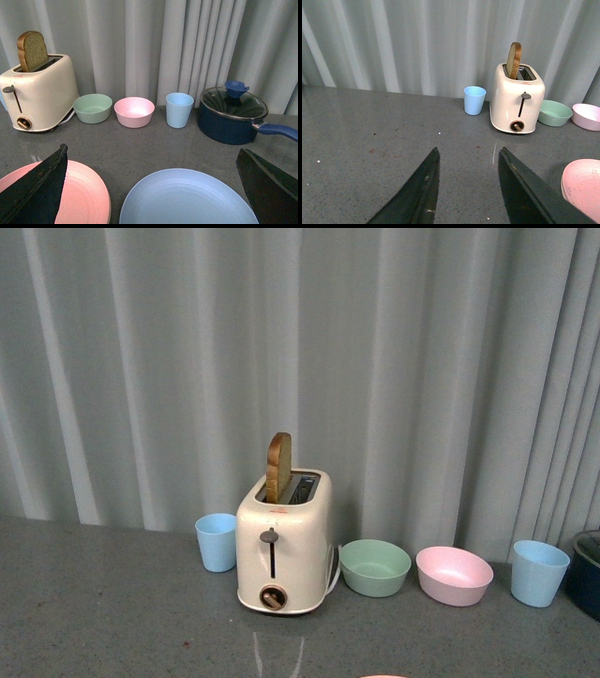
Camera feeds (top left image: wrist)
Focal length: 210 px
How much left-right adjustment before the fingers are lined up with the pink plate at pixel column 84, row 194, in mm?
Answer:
Left by 98 millimetres.
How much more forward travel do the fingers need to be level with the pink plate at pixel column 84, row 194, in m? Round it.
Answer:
0.17 metres.
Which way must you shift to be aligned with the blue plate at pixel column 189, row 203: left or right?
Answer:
Right.
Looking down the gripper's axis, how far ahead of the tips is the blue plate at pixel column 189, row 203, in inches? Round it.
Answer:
6 inches.
